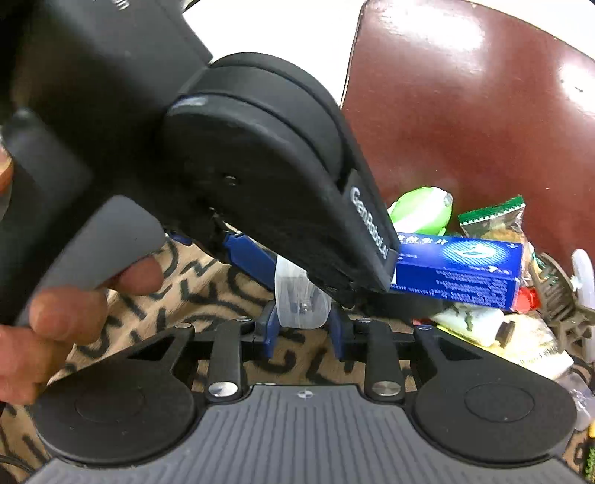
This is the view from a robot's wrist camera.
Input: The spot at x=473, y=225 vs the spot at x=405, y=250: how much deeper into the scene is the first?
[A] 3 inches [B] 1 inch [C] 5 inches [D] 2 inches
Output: [D] 2 inches
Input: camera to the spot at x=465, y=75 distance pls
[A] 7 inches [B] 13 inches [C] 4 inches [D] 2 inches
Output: [A] 7 inches
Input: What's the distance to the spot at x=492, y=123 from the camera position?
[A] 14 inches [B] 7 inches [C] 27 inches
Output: [B] 7 inches
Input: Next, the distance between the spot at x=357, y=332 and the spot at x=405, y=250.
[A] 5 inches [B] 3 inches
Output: [B] 3 inches
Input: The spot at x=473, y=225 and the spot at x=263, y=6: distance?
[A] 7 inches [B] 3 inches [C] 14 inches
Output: [C] 14 inches
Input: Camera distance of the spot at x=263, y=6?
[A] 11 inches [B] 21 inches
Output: [A] 11 inches
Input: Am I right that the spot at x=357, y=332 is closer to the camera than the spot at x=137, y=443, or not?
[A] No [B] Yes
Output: [A] No
